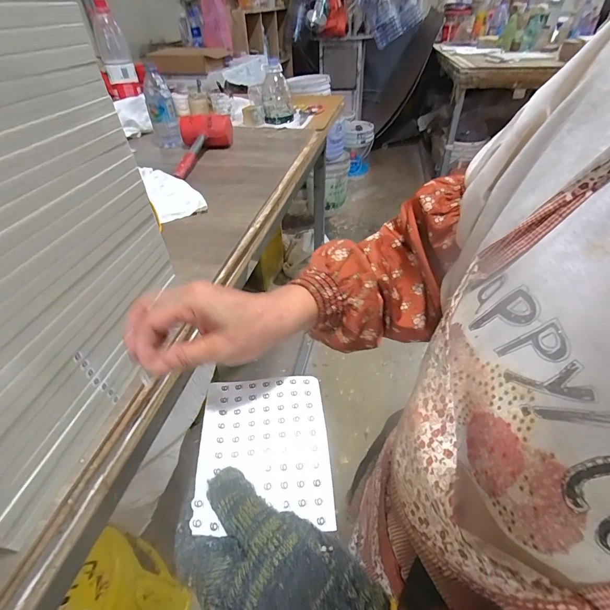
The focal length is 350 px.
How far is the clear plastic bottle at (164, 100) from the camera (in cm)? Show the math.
Edge pixels: (148, 62), (172, 148)
Physical size ≈ 23.4 cm
Apparent size = √((172 − 148)² + (148 − 62)²) = 89 px
Distance from the camera = focal length × physical size ÷ apparent size = 350 × 23.4 ÷ 89 = 92.0 cm
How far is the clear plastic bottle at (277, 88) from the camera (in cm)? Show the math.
Edge pixels: (270, 59), (280, 125)
Physical size ≈ 20.9 cm
Apparent size = √((280 − 270)² + (125 − 59)²) = 67 px
Distance from the camera = focal length × physical size ÷ apparent size = 350 × 20.9 ÷ 67 = 109.2 cm
